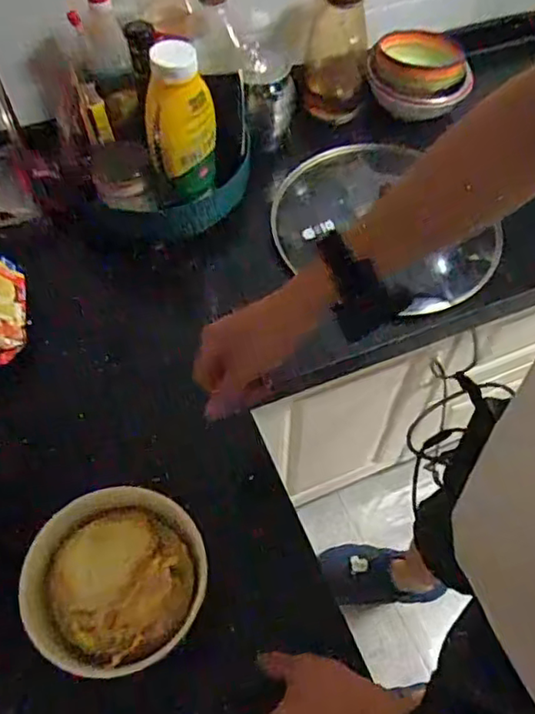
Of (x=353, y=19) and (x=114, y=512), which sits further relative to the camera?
(x=353, y=19)

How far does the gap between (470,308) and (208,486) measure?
46.1 centimetres

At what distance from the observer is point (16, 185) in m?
0.897

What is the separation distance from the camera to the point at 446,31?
1116mm

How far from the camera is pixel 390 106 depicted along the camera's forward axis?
1010 millimetres

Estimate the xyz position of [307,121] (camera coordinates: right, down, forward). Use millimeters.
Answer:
(68, -388, 1018)

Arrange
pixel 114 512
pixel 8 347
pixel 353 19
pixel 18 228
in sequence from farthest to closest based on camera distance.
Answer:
pixel 353 19 → pixel 18 228 → pixel 8 347 → pixel 114 512

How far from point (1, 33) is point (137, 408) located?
56.3cm

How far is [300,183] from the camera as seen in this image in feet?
3.287

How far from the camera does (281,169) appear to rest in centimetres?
103.8

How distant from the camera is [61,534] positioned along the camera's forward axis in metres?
0.567

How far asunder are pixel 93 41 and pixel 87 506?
74.5 centimetres

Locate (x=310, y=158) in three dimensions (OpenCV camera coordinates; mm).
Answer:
(72, -320, 995)

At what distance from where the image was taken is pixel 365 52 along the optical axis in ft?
3.403

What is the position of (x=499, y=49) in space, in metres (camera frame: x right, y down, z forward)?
(0.452, -0.594, 1.186)

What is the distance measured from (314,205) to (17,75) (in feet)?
1.677

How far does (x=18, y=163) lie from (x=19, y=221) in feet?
0.293

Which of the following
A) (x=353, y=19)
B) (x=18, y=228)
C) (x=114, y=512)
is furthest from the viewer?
(x=353, y=19)

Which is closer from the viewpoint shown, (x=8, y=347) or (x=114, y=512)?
(x=114, y=512)

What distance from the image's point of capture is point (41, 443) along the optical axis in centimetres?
83.1

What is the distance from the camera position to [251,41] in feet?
3.000

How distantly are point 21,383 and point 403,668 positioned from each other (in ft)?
3.314

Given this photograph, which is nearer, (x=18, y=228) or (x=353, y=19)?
(x=18, y=228)
